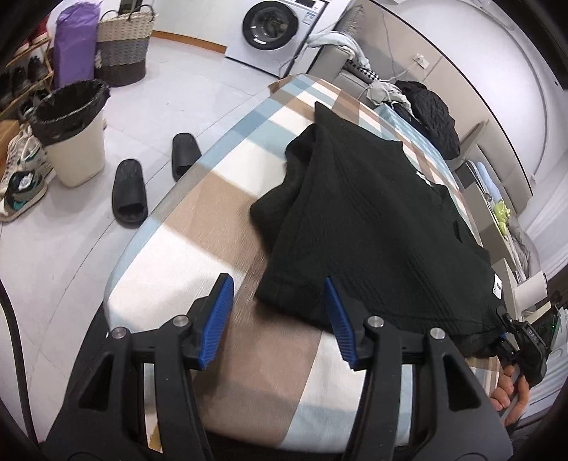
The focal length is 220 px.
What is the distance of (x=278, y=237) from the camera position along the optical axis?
0.554 ft

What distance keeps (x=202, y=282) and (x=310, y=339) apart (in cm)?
9.2

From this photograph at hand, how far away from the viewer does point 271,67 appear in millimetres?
1802

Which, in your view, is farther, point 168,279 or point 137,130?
point 137,130

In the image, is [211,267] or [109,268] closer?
[211,267]

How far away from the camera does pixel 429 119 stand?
1.52 metres

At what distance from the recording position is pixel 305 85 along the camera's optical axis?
45.6 centimetres

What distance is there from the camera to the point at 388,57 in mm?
1763

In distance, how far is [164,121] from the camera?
0.96m

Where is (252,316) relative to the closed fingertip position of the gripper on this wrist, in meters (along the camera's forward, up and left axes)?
(0.014, -0.032, 0.018)

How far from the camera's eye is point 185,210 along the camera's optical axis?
16.8 cm

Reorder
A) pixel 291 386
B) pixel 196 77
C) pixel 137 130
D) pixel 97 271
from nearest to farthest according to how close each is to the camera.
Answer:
pixel 291 386, pixel 97 271, pixel 137 130, pixel 196 77

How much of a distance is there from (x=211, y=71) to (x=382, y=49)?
1949 mm

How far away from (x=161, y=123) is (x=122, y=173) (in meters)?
0.43

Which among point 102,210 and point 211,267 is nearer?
point 211,267

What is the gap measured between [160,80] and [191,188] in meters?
1.60

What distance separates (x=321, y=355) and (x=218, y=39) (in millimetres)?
2684

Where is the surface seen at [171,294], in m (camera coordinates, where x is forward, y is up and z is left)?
(0.129, -0.049, 0.073)

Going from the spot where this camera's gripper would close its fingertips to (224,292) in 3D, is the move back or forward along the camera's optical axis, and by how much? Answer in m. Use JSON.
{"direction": "back", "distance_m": 0.025}

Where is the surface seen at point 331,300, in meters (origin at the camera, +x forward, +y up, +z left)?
(0.102, -0.039, -0.026)

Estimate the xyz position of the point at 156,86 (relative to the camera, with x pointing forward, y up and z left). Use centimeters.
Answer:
(110.5, 93.4, 83.4)

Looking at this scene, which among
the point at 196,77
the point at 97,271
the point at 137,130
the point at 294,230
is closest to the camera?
the point at 294,230

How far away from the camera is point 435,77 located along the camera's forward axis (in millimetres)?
1806

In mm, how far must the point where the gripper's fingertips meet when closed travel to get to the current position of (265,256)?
48

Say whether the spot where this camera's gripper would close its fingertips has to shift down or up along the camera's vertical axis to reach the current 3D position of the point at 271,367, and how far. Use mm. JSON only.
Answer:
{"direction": "down", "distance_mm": 66}

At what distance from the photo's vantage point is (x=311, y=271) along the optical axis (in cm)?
16.5

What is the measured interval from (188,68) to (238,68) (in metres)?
0.52
